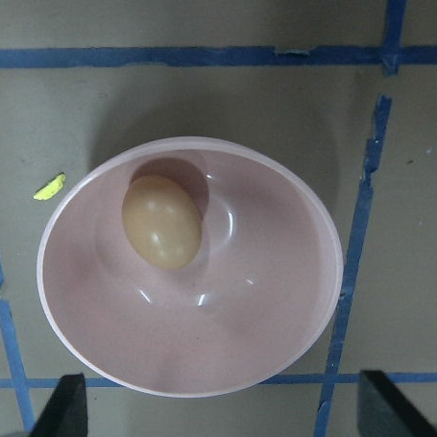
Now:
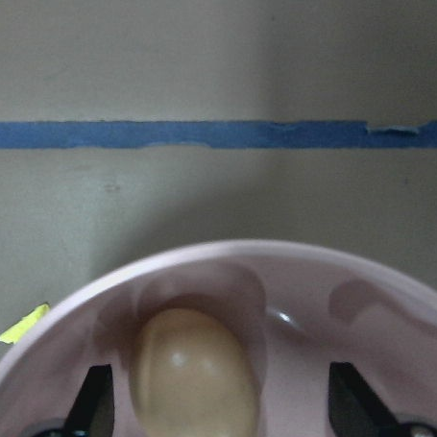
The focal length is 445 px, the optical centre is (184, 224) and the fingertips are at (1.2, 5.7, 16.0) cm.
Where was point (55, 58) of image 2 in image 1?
[54, 1]
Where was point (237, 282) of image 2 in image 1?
[187, 158]
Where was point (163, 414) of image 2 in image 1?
[143, 236]
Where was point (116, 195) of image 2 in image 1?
[105, 100]
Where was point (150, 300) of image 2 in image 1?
[133, 172]
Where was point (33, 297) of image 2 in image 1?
[53, 169]
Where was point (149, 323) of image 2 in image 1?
[133, 185]
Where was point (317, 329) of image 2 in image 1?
[237, 184]
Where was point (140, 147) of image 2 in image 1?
[120, 66]
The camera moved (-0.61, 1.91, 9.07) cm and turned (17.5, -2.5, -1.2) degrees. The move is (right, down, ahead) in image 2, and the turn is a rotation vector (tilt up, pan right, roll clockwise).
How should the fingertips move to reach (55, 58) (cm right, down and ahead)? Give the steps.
Same point in image 1: (54, 1)
Lens distortion: small
Corrected for the turn = (54, 1) rotated by (-17.5, 2.5, 1.2) degrees = (89, 152)
Disparity in y = 152 - 58 = 94 px
Pixels from centre = 152 - 224 = -72 px
Depth = (focal length × move down - pixels from centre × move ahead) / disparity = (445 × 1.91 - (-72) × 9.07) / 94 = (849.95 - (-653.04)) / 94 = 1502.99 / 94 = 16.0 cm
Right of the camera = (x - centre x) × depth / focal length = (55 - 184) × 16.0 / 445 = -4.6 cm
Down from the camera = (y - centre y) × depth / focal length = (58 - 224) × 16.0 / 445 = -6.0 cm
Offset = (right, down, depth) - fingertips = (-4.6, -6.0, 16.0) - (1.2, 5.7, 16.0) = (-5.8, -11.7, 0.0) cm
Between the fingers? no
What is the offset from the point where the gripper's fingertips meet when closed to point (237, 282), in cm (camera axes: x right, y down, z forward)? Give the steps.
Same point in image 1: (187, 158)
Lens distortion: small
Corrected for the turn = (187, 158) rotated by (-17.5, 2.5, 1.2) degrees = (207, 295)
Disparity in x = 207 - 237 = -30 px
Pixels from centre = 207 - 184 = 23 px
Depth = (focal length × move right - pixels from centre × move ahead) / disparity = (445 × (-0.61) - 23 × 9.07) / (-30) = (-271.45 - 208.61) / (-30) = -480.06 / (-30) = 16.0 cm
Right of the camera = (x - centre x) × depth / focal length = (237 - 184) × 16.0 / 445 = 1.9 cm
Down from the camera = (y - centre y) × depth / focal length = (282 - 224) × 16.0 / 445 = 2.1 cm
Offset = (right, down, depth) - fingertips = (1.9, 2.1, 16.0) - (1.2, 5.7, 16.0) = (0.7, -3.6, 0.0) cm
Between the fingers? no
